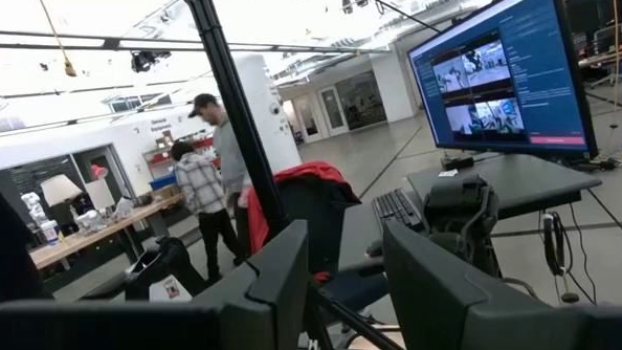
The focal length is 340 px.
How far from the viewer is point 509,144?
3.289 feet

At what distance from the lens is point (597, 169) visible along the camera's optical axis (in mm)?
3278

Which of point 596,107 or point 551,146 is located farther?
point 596,107

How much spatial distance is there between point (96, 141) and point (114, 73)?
3.436 ft

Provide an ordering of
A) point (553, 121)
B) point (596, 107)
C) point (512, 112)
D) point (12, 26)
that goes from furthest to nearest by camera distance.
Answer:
point (596, 107), point (12, 26), point (512, 112), point (553, 121)

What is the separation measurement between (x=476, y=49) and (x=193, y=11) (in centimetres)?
80.0

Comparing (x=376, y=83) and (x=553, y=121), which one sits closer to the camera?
(x=553, y=121)

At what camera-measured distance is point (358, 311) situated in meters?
1.536

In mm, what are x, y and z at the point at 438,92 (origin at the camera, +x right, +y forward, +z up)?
(482, 1277, 311)

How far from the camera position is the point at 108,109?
5.076m

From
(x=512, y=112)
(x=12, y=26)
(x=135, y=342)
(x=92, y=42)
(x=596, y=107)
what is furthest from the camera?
(x=596, y=107)

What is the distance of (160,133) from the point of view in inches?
222.79

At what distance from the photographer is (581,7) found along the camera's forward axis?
5.128 metres

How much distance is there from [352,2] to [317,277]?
4.760 m

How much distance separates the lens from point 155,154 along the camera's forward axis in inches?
220.23

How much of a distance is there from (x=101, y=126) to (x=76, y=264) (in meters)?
2.760

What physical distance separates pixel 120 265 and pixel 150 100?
305.1cm

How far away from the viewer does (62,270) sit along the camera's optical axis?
2913mm

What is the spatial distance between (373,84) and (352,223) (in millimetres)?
4800

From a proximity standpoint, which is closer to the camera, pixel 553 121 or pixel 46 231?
pixel 553 121

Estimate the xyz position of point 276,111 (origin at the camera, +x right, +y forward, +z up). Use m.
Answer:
(-0.462, 4.640, 0.863)

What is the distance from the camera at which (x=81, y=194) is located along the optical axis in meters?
2.862

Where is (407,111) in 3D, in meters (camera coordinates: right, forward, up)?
(1.698, 5.927, 1.108)
